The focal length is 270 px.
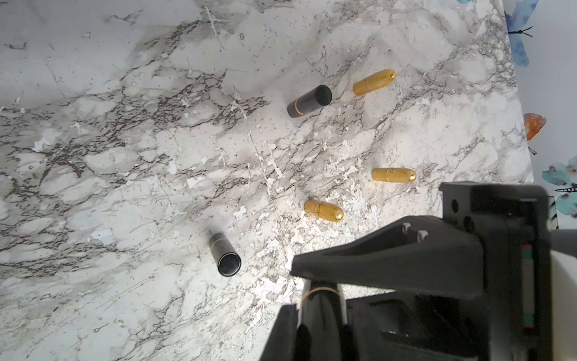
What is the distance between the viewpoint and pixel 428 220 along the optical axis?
138mm

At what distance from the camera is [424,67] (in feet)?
1.36

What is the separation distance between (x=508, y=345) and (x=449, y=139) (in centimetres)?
42.4

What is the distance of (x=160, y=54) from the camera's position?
0.28 meters

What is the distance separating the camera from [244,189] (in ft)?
1.05

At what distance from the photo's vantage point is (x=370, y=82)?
1.086ft

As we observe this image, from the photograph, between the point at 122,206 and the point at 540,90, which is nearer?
the point at 122,206

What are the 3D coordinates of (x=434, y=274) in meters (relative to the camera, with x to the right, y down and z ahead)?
(0.059, 0.035, 0.103)

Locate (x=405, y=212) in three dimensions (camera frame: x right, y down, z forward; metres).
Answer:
(0.189, 0.047, 0.414)

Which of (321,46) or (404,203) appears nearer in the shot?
(321,46)

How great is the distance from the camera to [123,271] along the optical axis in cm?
28.5

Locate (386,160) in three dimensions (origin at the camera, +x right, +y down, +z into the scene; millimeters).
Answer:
(152, -29, 396)

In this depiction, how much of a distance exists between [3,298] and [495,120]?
72.6 centimetres

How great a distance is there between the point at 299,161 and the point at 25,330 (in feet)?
0.94

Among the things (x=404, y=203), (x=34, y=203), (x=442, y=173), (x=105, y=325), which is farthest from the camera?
(x=442, y=173)

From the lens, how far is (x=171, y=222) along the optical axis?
0.973 ft

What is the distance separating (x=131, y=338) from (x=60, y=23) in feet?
0.92

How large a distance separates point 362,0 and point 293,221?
0.31m

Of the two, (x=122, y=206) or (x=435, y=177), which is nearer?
(x=122, y=206)

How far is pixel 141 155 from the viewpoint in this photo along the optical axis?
0.28 metres

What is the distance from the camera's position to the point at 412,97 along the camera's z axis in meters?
0.41

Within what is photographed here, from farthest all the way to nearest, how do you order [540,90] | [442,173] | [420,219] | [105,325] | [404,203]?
[540,90]
[442,173]
[404,203]
[105,325]
[420,219]

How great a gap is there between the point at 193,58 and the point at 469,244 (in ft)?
0.98
